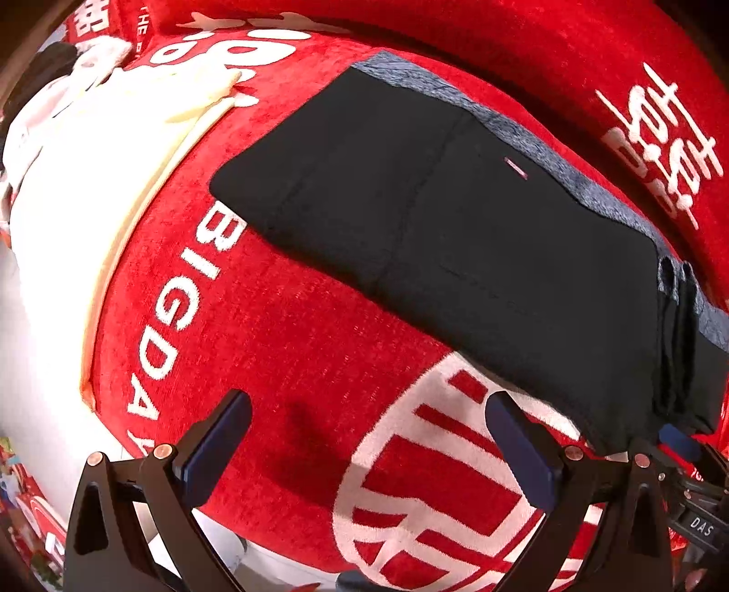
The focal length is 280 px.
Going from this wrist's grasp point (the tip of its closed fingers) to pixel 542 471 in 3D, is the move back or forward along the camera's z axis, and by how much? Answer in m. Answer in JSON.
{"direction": "back", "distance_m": 0.071}

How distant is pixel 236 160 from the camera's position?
16.7cm

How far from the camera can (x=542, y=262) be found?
17.0 cm

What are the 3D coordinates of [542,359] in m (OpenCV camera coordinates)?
(0.117, 0.034, 0.156)

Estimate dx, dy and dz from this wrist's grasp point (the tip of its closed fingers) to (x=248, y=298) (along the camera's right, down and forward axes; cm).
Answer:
(-7.1, -4.1, 2.8)

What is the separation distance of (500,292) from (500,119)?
151 millimetres

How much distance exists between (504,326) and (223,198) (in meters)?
0.20

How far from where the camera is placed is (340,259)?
0.534ft

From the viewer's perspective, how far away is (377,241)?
0.541ft

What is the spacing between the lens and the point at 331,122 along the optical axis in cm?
17.3

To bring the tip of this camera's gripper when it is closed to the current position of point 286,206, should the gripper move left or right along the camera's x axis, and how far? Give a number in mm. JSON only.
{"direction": "left", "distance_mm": 50}

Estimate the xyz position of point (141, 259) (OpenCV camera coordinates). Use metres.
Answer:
(-0.170, -0.037, 0.160)

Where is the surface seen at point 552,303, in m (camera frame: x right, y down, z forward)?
(0.131, -0.004, 0.165)

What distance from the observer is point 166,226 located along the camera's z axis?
16.3 centimetres

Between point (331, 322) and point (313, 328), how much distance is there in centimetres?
1.1

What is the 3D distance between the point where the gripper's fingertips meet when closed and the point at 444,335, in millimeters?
58

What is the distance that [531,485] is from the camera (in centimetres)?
6.5

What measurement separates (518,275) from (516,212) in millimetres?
49

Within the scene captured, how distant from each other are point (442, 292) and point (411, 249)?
0.03 m

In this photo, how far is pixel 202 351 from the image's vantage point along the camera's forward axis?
15.3 cm

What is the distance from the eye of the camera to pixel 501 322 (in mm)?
160

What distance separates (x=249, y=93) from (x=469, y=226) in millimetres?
220
